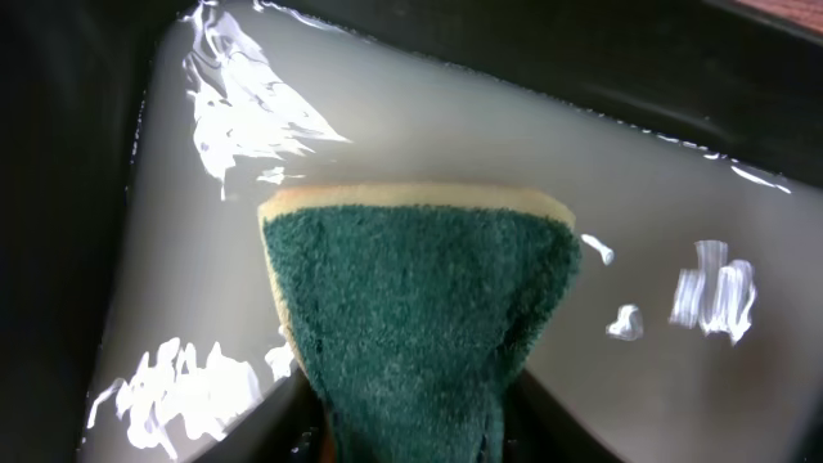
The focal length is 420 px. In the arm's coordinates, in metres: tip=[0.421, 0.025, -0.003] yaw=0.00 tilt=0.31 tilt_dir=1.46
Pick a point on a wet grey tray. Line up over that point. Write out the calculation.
Wet grey tray: pixel (425, 142)
Where the gripper would land: (408, 380)
Gap right in the picture ≈ 0.003 m
Gap up in the picture ≈ 0.053 m
Picture right, in the arm's axes = (cos(yaw), sin(yaw)) = (cos(0.00), sin(0.00)) = (1.000, 0.000)
Picture up, in the arm's axes = (-sin(yaw), cos(yaw)) = (0.000, 1.000)
Move = gap right × picture right + gap up × picture up = 0.003 × (1.000, 0.000) + 0.053 × (0.000, 1.000) = (0.003, 0.053) m
New position = tip + move = (0.421, 0.025) + (0.003, 0.053) = (0.424, 0.078) m
Length of the move = √(0.003² + 0.053²) = 0.053 m
Lined up before the move (within 0.02 m)? 0.053 ≥ 0.02, so no
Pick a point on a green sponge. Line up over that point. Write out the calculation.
Green sponge: pixel (418, 309)
Where the gripper would land: (408, 380)
Gap right in the picture ≈ 0.001 m
Gap up in the picture ≈ 0.024 m
Picture right, in the arm's axes = (cos(yaw), sin(yaw)) = (cos(0.00), sin(0.00)) = (1.000, 0.000)
Picture up, in the arm's axes = (-sin(yaw), cos(yaw)) = (0.000, 1.000)
Move = gap right × picture right + gap up × picture up = 0.001 × (1.000, 0.000) + 0.024 × (0.000, 1.000) = (0.001, 0.024) m
New position = tip + move = (0.421, 0.025) + (0.001, 0.024) = (0.422, 0.049) m
Length of the move = √(0.001² + 0.024²) = 0.024 m
Lined up before the move (within 0.02 m)? 0.024 ≥ 0.02, so no
